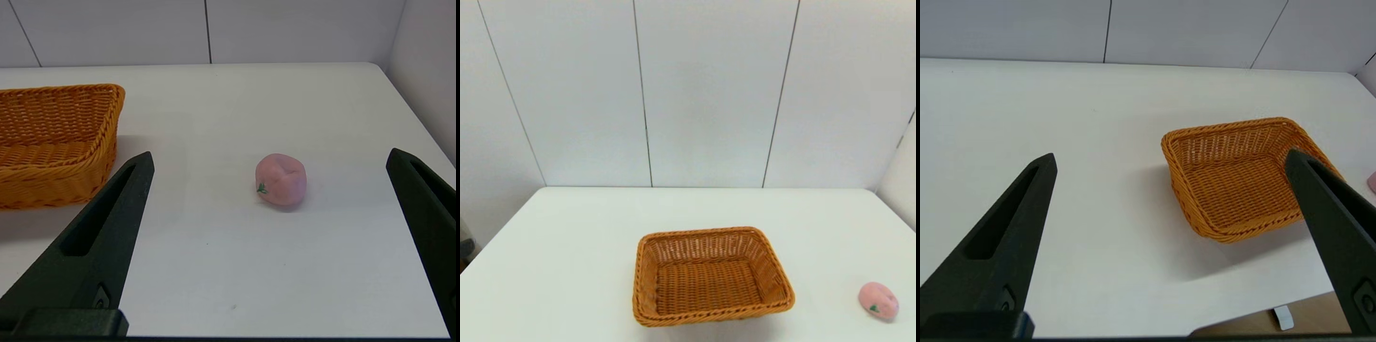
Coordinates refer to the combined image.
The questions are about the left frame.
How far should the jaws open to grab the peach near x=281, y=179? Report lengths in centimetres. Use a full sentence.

Side to side, the width of the peach near x=281, y=179 is about 6.0 cm.

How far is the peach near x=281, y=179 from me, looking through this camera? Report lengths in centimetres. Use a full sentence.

In camera coordinates, the peach near x=281, y=179 has a depth of 35.3 cm.

